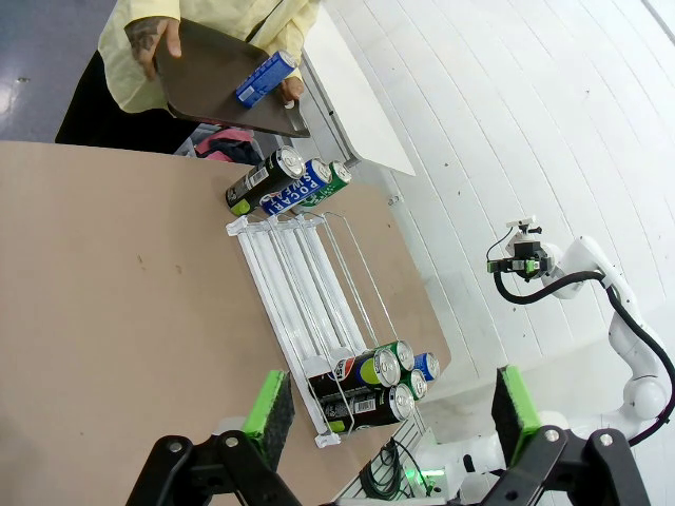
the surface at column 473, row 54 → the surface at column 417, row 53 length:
13.7 in
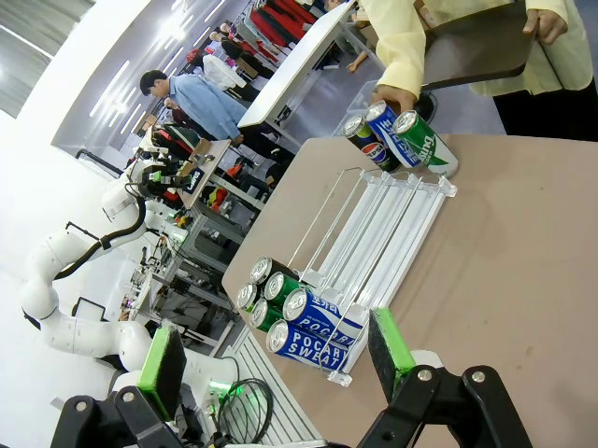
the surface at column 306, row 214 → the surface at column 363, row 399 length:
21.1 in
